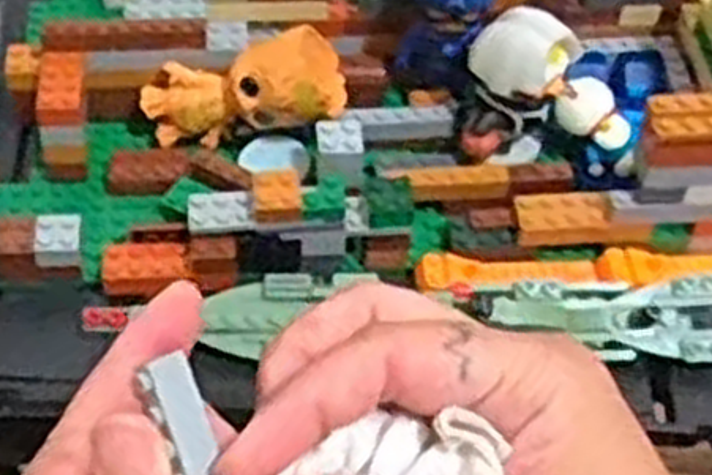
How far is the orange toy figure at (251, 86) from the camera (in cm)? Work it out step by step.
Endpoints: (146, 118), (341, 65)
Physical size ≈ 7.9 cm
Size in pixels = √((341 - 146)² + (118 - 65)²) = 202 px
Focal length ≈ 1240 px
Depth = focal length · physical size / size in pixels = 1240 · 7.9 / 202 = 48.5 cm
